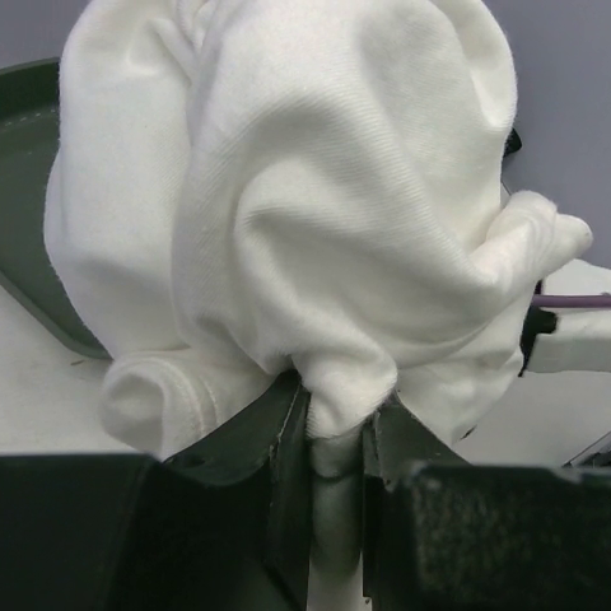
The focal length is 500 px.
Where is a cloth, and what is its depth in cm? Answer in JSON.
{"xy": [274, 197], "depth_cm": 9.5}
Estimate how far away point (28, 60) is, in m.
0.602
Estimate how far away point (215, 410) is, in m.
0.119
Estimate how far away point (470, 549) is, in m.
0.030
